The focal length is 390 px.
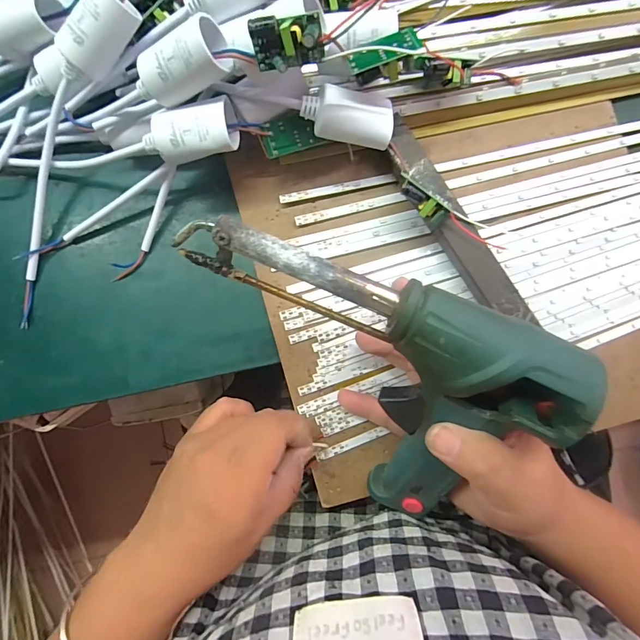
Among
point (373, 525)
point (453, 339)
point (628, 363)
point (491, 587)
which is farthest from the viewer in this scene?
point (628, 363)

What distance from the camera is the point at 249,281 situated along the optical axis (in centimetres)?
17.8

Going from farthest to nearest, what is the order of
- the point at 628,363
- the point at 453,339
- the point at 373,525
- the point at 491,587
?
the point at 628,363, the point at 373,525, the point at 491,587, the point at 453,339

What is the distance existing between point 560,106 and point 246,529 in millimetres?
330

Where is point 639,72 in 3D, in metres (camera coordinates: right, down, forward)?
(0.209, -0.162, 0.253)

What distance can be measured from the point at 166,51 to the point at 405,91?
14.4 cm

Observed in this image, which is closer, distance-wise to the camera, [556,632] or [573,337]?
[556,632]

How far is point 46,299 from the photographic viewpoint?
0.265m

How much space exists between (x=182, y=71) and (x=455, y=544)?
28.5 cm

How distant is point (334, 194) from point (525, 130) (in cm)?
13.8

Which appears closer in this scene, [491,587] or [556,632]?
[556,632]

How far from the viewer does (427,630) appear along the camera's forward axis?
0.174 meters

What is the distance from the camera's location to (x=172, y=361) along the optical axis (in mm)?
261

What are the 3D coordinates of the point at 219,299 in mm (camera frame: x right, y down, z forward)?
(-68, -14, 261)

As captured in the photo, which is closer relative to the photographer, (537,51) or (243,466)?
(243,466)

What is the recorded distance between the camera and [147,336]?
0.859ft

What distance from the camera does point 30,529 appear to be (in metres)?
0.948

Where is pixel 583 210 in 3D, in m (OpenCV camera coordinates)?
(0.180, -0.075, 0.265)

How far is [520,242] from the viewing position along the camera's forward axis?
0.860 ft

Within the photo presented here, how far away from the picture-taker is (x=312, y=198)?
261 mm

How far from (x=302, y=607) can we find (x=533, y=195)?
0.925 feet

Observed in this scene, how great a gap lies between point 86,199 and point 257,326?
0.506ft

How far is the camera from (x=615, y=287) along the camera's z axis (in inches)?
10.10
